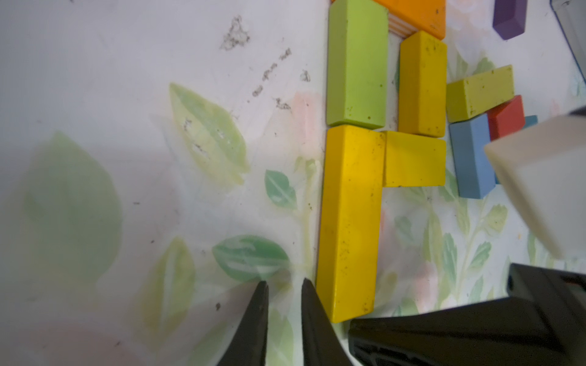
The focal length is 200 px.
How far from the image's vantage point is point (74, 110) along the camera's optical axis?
0.066 m

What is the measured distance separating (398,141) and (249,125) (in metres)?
0.085

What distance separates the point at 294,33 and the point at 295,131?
45 millimetres

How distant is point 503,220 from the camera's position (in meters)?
0.220

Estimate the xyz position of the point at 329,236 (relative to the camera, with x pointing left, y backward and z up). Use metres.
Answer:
(-0.022, -0.102, -0.028)

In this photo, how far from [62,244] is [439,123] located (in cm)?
19.3

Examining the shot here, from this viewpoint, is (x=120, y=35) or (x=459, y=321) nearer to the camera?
(x=120, y=35)

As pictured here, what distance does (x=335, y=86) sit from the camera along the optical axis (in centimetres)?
10.5

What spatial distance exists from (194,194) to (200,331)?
2.11 inches

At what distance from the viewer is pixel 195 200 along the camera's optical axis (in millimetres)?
83

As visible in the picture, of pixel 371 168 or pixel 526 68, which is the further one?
pixel 526 68

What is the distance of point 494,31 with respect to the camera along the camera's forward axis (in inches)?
7.99

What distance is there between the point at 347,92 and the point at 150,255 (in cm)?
10.6

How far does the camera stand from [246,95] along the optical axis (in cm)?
9.1

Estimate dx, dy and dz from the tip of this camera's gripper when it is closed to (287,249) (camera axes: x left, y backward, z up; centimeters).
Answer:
(0.0, -0.7, 1.7)

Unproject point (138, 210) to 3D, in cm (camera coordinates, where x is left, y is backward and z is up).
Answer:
(5.4, -7.4, -1.1)

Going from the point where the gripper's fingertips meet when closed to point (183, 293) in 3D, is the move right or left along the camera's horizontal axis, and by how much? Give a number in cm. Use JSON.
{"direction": "left", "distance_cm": 4.1}

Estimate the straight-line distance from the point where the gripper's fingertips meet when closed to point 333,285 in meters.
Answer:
0.023

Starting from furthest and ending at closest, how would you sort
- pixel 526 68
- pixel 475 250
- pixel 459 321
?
pixel 526 68, pixel 475 250, pixel 459 321

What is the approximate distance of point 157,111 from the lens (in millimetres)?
76

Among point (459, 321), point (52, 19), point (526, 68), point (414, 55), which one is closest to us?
point (52, 19)

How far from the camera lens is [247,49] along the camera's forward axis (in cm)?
9.1

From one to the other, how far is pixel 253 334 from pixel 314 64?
0.113 m

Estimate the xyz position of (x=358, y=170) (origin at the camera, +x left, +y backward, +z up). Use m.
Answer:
(-0.036, -0.103, 0.003)

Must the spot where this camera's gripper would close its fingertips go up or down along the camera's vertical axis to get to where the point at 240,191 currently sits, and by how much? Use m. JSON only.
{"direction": "up", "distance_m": 0.044}

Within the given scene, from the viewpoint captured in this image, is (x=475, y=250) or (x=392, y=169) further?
(x=475, y=250)

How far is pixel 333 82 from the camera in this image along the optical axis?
10.6 centimetres
